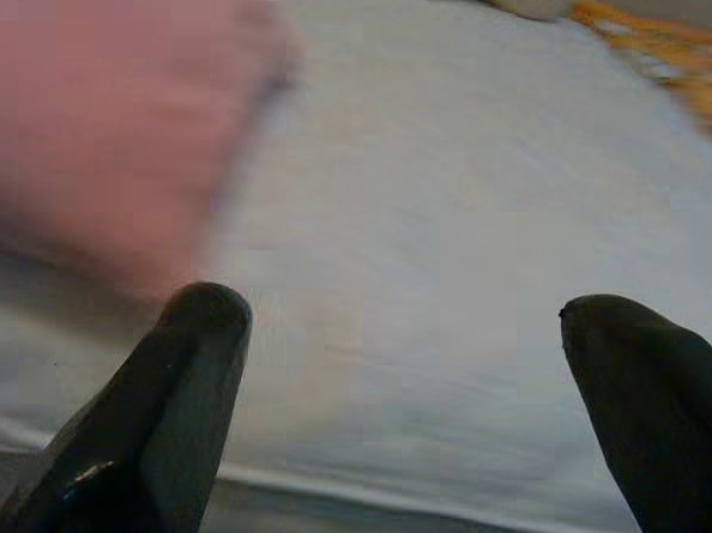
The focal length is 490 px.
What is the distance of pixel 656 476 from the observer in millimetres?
71

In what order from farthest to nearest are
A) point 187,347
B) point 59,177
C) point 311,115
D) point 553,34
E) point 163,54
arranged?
point 553,34 → point 311,115 → point 163,54 → point 59,177 → point 187,347

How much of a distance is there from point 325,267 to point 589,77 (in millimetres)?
695

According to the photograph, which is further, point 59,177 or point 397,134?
point 397,134

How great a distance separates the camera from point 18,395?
252 mm

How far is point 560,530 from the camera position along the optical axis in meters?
0.285

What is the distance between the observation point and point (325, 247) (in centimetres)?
33.3

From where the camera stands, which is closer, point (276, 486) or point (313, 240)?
point (276, 486)

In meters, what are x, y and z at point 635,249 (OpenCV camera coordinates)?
(0.237, -0.014, 0.411)

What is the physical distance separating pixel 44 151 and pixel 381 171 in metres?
0.259

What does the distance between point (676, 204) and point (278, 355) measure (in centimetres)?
43.9

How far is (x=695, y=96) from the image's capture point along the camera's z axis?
80.9cm

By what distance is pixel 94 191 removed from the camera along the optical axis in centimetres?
22.5

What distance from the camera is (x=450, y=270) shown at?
34.3 centimetres

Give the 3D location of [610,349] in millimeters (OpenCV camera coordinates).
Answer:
(44, 14, 84)

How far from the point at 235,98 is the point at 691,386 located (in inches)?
11.71

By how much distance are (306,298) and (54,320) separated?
0.134m

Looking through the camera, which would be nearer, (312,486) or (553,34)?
(312,486)

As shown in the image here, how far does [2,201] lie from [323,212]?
0.195 m

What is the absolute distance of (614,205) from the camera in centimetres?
46.0

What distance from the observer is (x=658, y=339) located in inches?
3.02

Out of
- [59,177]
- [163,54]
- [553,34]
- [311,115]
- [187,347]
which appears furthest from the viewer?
[553,34]

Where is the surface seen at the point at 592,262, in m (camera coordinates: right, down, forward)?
(0.187, -0.003, 0.384)
